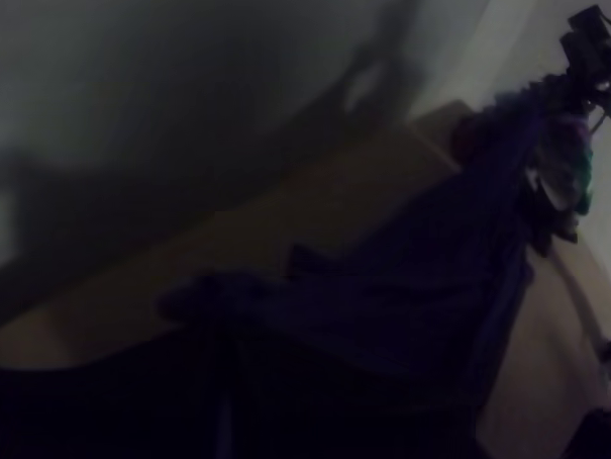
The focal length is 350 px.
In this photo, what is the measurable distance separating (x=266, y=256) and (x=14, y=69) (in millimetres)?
300

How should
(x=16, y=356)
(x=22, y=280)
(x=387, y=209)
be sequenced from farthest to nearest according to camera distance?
(x=387, y=209) > (x=22, y=280) > (x=16, y=356)

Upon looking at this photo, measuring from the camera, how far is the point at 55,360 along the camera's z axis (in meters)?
0.24

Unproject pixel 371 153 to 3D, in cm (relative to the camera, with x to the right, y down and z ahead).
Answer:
(10.5, -11.6, 52.8)

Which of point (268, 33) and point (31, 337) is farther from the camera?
point (268, 33)

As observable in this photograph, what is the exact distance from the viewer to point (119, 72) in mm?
242

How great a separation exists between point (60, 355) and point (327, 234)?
31.5 cm

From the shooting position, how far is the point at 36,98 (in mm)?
201

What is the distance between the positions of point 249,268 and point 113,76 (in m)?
0.23

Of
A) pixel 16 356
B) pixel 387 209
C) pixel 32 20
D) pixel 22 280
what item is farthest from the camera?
pixel 387 209

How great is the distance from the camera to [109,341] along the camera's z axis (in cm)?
26.6

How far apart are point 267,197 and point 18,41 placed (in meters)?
0.32

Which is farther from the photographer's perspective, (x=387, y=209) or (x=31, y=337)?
(x=387, y=209)

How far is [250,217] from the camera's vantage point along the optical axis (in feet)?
1.28

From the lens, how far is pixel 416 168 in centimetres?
54.5

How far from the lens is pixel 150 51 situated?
250 mm

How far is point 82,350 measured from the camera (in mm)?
251

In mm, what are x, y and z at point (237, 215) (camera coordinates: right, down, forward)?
(-76, -15, 388)

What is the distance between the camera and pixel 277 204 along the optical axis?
0.41 metres

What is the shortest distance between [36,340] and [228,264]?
0.686 feet

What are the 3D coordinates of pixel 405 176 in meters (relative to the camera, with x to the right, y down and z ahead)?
(0.157, -0.080, 0.522)

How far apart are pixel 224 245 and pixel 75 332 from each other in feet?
0.58

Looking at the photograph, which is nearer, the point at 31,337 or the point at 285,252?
the point at 31,337
